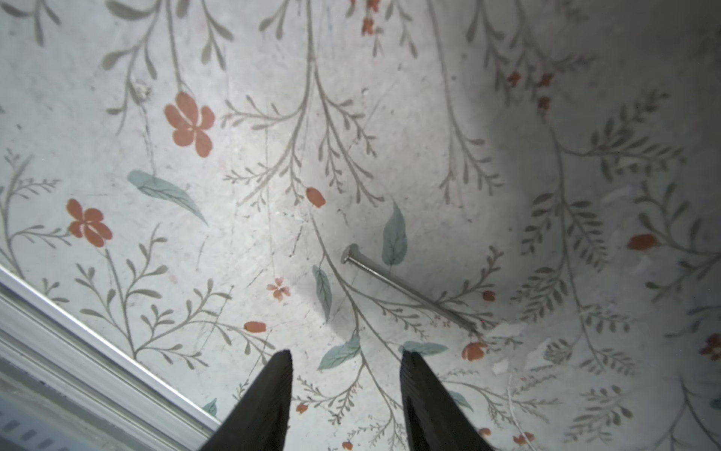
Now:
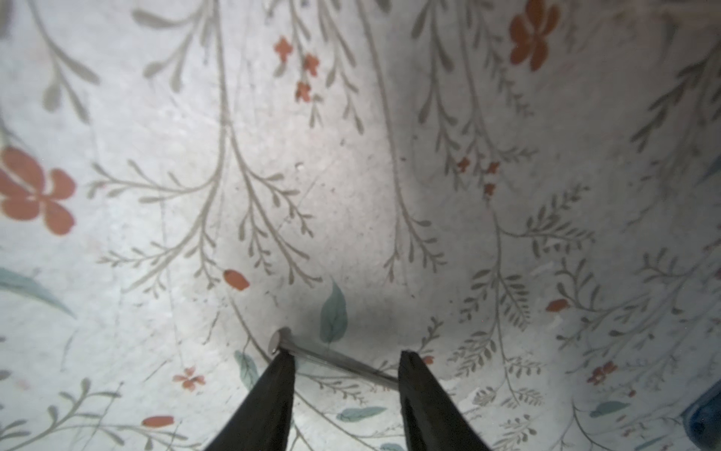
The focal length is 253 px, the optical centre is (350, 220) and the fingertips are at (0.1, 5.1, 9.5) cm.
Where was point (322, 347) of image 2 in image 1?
[384, 269]
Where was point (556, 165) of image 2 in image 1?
[621, 72]
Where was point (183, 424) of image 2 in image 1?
[272, 333]
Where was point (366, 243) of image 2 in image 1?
[422, 163]
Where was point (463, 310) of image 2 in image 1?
[525, 240]
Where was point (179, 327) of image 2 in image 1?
[273, 239]
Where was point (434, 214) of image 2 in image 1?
[487, 132]
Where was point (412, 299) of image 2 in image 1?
[469, 224]
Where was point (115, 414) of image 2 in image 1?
[226, 315]
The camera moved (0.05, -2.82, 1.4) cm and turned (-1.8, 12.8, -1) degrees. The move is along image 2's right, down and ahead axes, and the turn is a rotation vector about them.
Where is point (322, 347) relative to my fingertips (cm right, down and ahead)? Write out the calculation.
Match in image 1: (384, 269)
Lens distortion: small
Without the rotation = (384, 269) rotated by (1.8, -12.8, 1) degrees = (326, 261)
Disparity in y = 261 - 347 = -86 px
Pixels from centre = 261 - 220 = 41 px
Depth = (focal length * move down - pixels from centre * move ahead) / disparity = (253 * (-2.82) - 41 * 1.4) / (-86) = (-713.46 - 57.4) / (-86) = -770.86 / (-86) = 9.0 cm
Right of the camera: about -1.0 cm
Down from the camera: about 4.2 cm
From the fingertips = (right, down, depth) - fingertips = (-1.0, 4.2, 9.0) - (0.1, 5.1, 9.5) = (-1.1, -0.9, -0.5) cm
Would the fingertips close on that exact spot? maybe
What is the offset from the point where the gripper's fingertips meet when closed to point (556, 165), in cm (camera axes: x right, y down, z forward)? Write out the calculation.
Match in image 1: (621, 72)
Lens distortion: small, but non-square pixels can throw off triangulation
Depth: about 8.0 cm
Right of the camera = (x - centre x) * depth / focal length = (556 - 350) * 8.0 / 253 = 6.5 cm
Down from the camera = (y - centre y) * depth / focal length = (165 - 220) * 8.0 / 253 = -1.7 cm
From the fingertips = (right, down, depth) - fingertips = (6.5, -1.7, 8.0) - (0.1, 5.1, 9.5) = (6.4, -6.8, -1.5) cm
Would the fingertips close on that exact spot? no
